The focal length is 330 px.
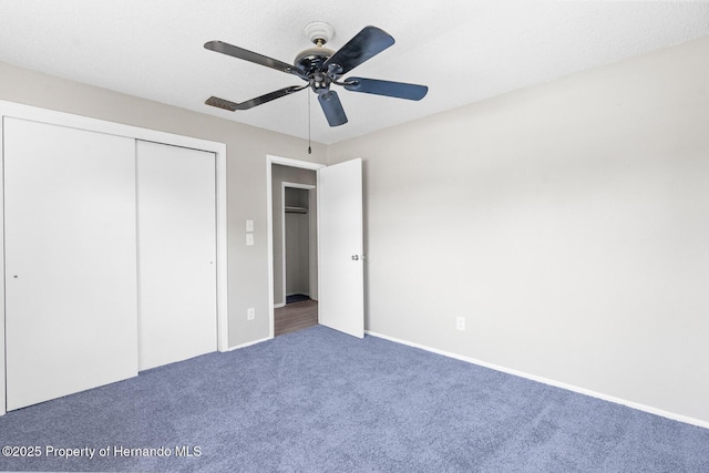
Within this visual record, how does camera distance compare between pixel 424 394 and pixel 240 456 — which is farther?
pixel 424 394

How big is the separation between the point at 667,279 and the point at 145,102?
4099mm

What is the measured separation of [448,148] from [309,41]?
5.38ft

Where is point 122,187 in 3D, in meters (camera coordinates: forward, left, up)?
(2.67, 1.91, 0.40)

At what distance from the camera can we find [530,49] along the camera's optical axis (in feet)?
6.75

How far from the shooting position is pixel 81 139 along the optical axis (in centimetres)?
249

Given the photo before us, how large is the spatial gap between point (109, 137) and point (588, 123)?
3.66m

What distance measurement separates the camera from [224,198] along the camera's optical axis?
326 centimetres

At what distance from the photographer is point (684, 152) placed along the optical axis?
6.56ft

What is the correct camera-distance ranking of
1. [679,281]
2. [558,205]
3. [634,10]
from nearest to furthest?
[634,10] → [679,281] → [558,205]

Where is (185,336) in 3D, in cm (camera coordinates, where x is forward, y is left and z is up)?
(308, 160, -94)

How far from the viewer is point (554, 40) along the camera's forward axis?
1.96 metres

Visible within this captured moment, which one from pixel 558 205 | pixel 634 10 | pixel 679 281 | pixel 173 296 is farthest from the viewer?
pixel 173 296

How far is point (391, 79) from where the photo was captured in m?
2.46

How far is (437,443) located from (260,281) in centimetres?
237

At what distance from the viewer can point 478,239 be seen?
2891mm

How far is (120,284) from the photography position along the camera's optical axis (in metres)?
2.66

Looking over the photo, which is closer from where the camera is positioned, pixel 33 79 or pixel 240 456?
pixel 240 456

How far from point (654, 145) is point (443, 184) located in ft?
4.88

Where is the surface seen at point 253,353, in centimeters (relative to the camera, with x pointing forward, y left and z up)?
(319, 99, -115)

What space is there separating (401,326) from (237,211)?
211 centimetres

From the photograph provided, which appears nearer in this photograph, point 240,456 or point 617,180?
point 240,456

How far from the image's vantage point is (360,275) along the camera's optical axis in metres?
3.62
